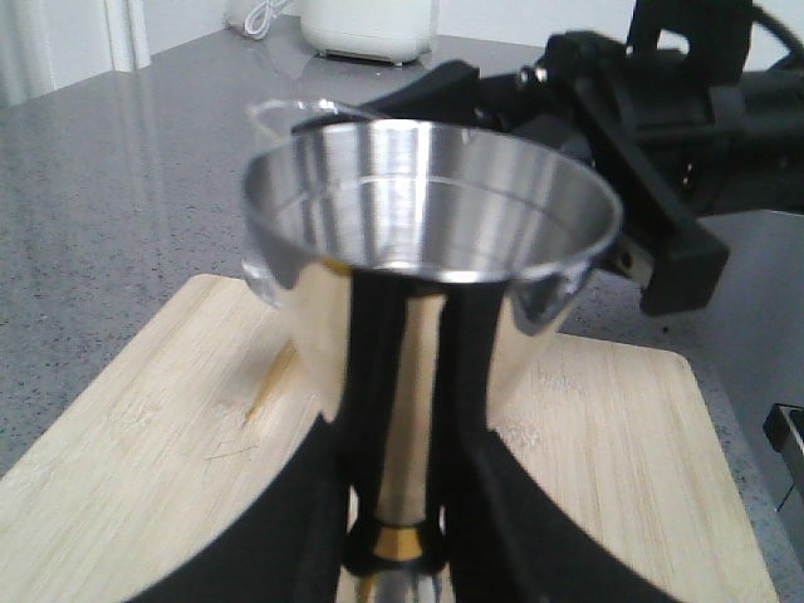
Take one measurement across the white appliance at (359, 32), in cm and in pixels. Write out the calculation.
True span ~ 19.9 cm
Opposite edges: (303, 32), (434, 32)
Span in the image = 434 - 303 = 131 px
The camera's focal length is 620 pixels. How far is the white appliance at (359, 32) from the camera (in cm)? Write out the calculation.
Distance from the camera = focal length * true span / span in the image = 620 * 19.9 / 131 = 94.2 cm
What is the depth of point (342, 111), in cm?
20.2
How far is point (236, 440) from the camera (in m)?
0.255
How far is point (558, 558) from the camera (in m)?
0.070
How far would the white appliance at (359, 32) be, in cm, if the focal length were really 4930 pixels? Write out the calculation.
Distance from the camera = focal length * true span / span in the image = 4930 * 19.9 / 131 = 748.9 cm
